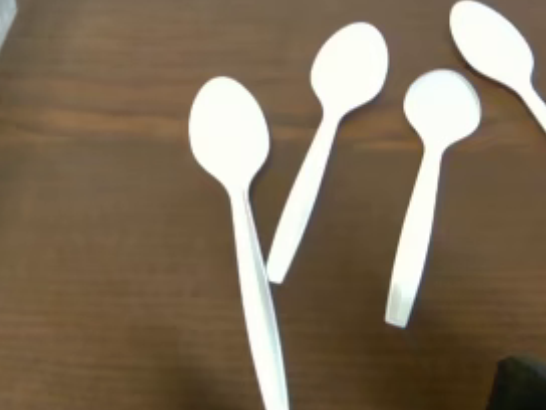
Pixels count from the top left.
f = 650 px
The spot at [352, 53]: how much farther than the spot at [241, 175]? By about 6.3 cm.
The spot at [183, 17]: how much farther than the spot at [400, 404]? By about 14.8 cm.
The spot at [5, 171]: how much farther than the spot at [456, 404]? By about 5.4 cm.
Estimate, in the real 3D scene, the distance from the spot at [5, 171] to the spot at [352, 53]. Estimated: 19.8 cm.
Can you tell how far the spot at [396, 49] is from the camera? Somewhere near 38.0 cm.
